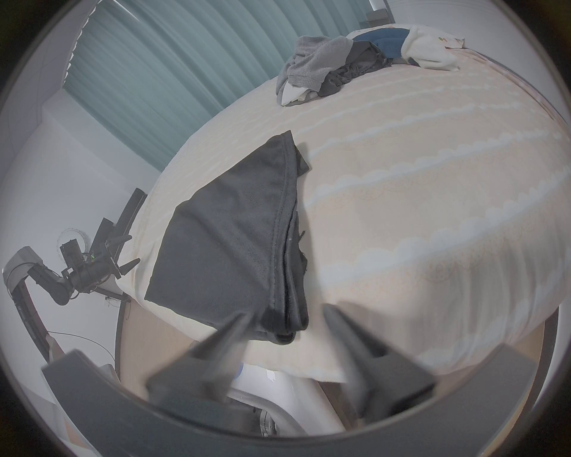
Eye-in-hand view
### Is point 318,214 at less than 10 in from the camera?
yes

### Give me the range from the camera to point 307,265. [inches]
4.9

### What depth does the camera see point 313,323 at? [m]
0.102

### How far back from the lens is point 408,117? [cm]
13.9

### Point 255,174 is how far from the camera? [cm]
22.3

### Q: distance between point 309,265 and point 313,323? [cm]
4.5

